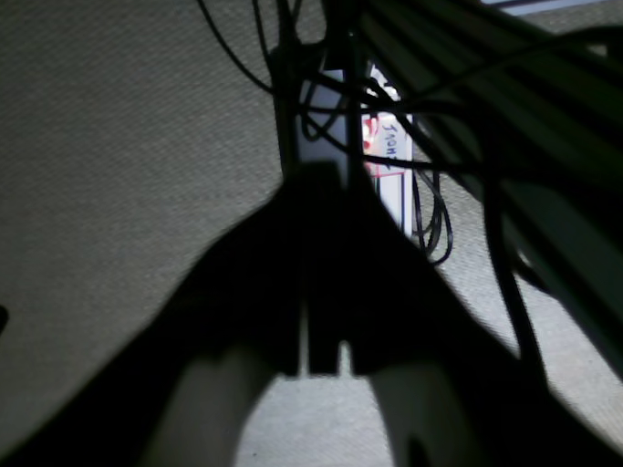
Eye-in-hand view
> Which has the larger distance to the camera, the spot at pixel (154, 98) or the spot at pixel (580, 376)?
spot at pixel (580, 376)
> From the camera's point of view, is the spot at pixel (36, 408) more than 200 centimeters away? Write 1 for yes and 0 for no.
0
> What's the depth to the spot at pixel (171, 160), in cm?
62.0
> Is the spot at pixel (266, 38) out past 110 centimeters from the camera? Write 1 for yes and 0 for no.
0
> I'd like the distance from the camera to the spot at pixel (576, 347). Use cm.
87.4
> distance camera the spot at pixel (108, 300)
Use cm.
73.3
